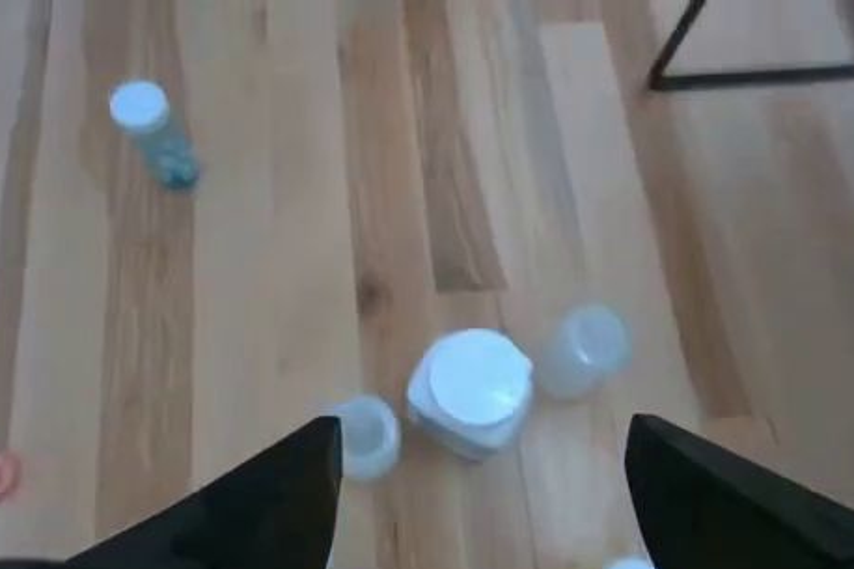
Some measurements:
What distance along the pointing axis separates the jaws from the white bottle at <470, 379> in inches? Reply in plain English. About 4.7 inches, forward only.
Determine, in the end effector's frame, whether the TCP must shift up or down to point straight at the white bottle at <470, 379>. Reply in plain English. The gripper should go down.
